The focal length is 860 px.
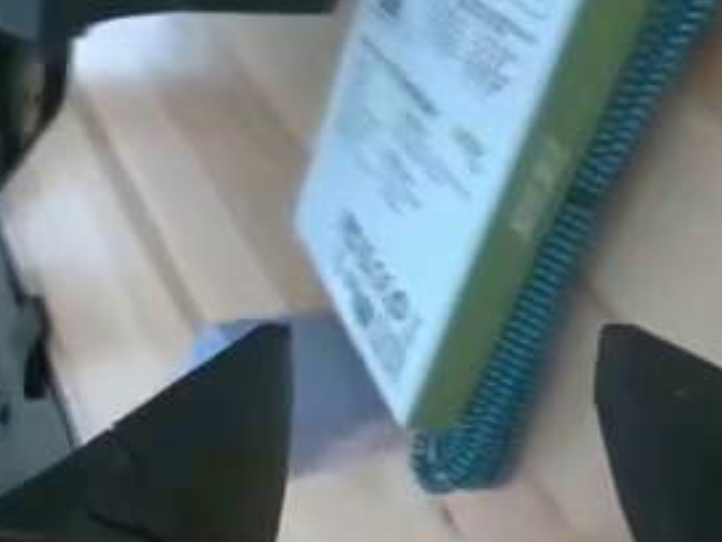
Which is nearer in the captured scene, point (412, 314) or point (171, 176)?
point (412, 314)

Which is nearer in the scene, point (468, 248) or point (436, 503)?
point (468, 248)

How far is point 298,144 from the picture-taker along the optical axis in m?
0.266

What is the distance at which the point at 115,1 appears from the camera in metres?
0.219

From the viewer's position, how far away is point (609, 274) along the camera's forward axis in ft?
0.591

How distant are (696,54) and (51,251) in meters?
0.370

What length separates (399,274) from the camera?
18.6 centimetres

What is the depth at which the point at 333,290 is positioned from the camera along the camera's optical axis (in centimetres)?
21.6

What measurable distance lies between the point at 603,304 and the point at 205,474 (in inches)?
5.09

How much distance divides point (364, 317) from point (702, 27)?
94 millimetres

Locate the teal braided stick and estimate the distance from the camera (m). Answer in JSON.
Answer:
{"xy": [683, 43], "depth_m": 0.151}

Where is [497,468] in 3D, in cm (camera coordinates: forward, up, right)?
(20.2, -4.5, 3.2)

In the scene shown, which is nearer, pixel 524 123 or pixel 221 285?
pixel 524 123

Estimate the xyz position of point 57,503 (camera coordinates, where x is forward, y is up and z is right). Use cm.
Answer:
(6.3, -1.6, -2.2)

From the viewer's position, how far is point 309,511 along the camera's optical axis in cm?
27.7

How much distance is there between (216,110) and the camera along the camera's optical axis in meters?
0.305

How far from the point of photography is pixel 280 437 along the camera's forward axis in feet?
0.314

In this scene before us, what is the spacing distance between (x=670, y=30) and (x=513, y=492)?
11.2cm
